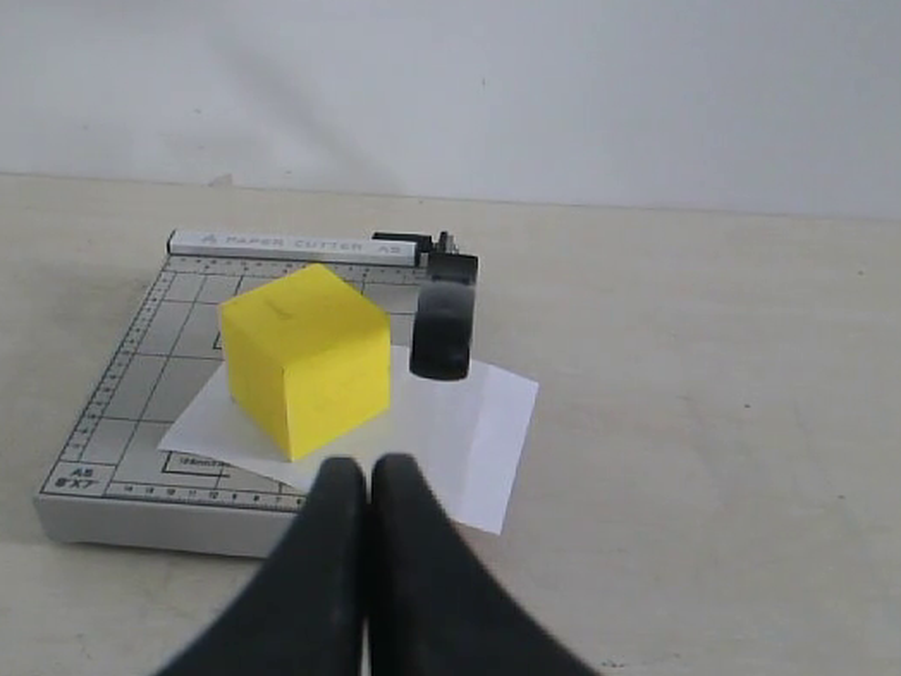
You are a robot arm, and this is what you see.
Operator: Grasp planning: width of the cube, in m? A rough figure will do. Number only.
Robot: 0.09
